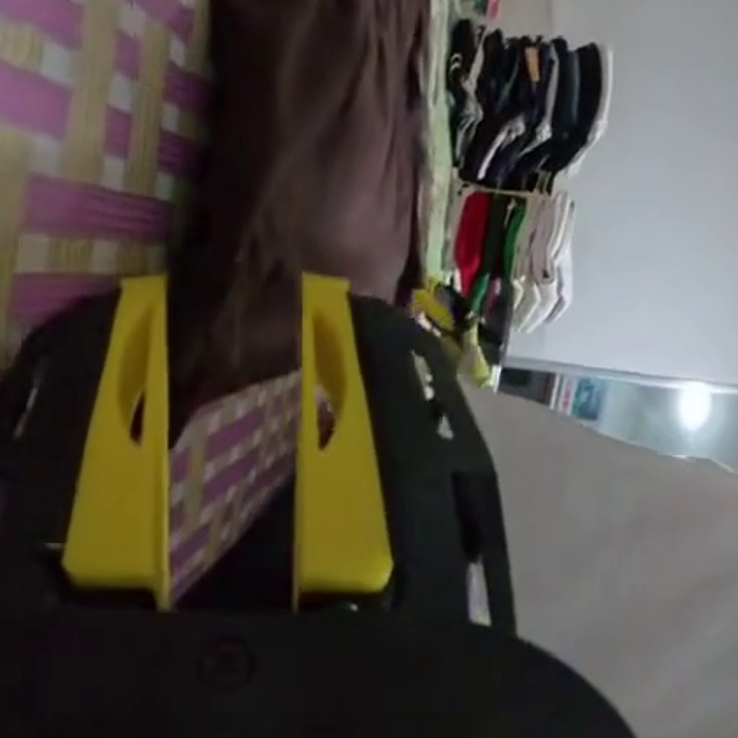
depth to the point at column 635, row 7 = 2.17 metres
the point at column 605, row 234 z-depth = 2.53 metres
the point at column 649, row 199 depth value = 2.43 metres
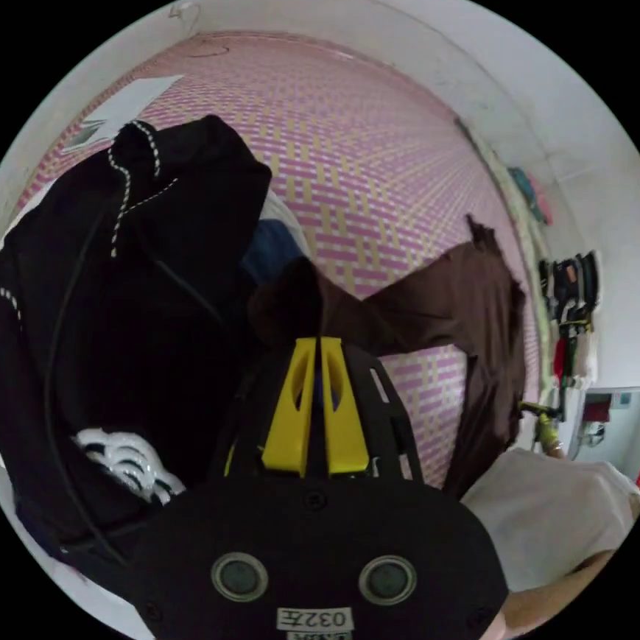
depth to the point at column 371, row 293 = 0.34 metres
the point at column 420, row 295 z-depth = 0.37 metres
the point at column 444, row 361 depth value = 0.39 metres
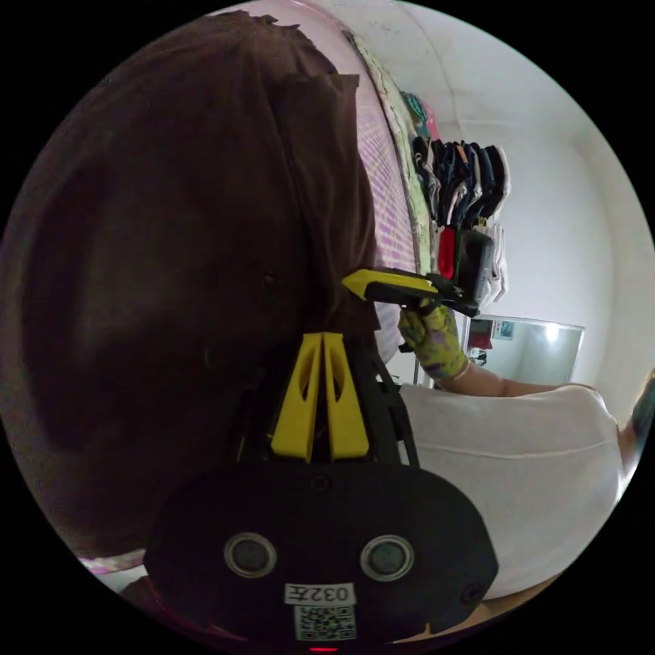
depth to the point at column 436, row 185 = 0.66 metres
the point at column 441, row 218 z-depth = 0.92 metres
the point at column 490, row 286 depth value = 0.65 metres
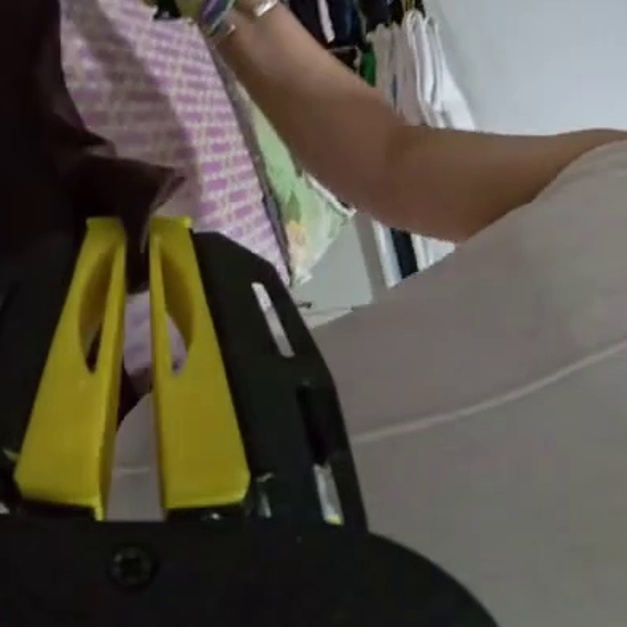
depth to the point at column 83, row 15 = 0.41 metres
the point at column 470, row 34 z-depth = 1.87 metres
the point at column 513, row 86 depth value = 1.94 metres
